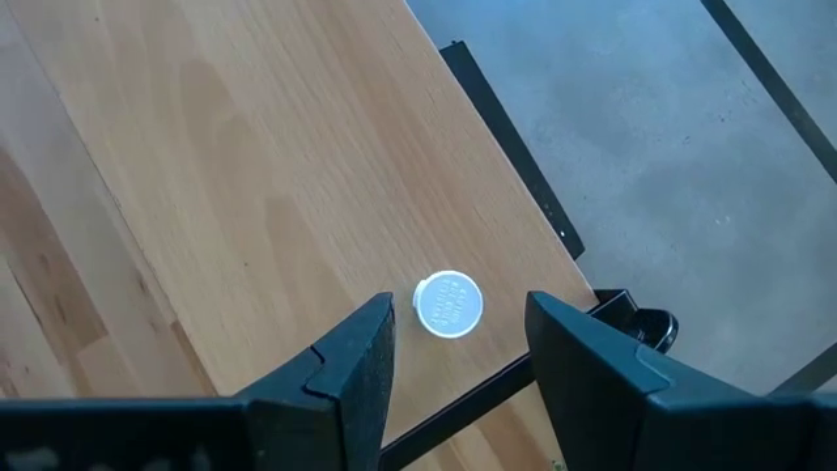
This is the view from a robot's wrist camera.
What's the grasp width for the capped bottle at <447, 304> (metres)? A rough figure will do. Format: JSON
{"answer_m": 0.03}

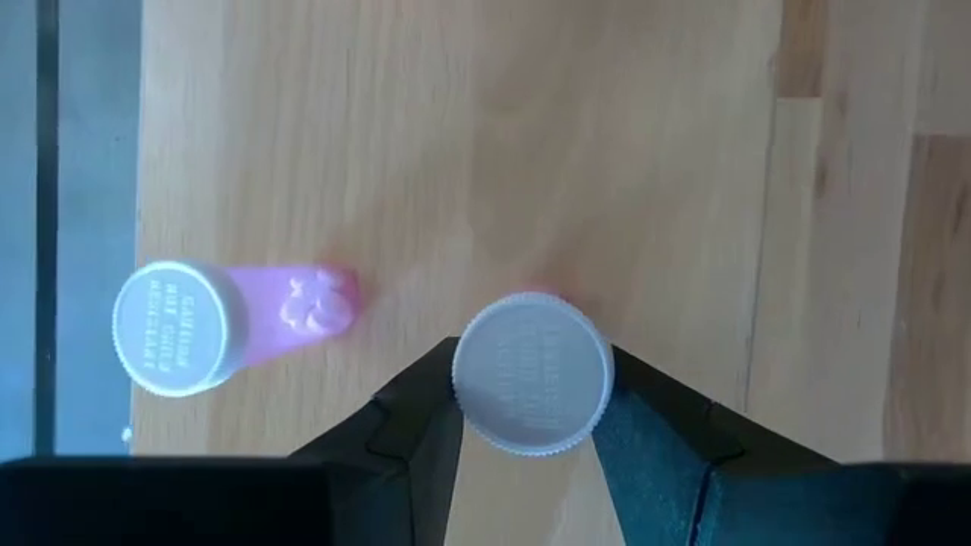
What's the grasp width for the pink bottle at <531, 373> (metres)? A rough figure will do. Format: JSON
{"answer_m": 0.03}

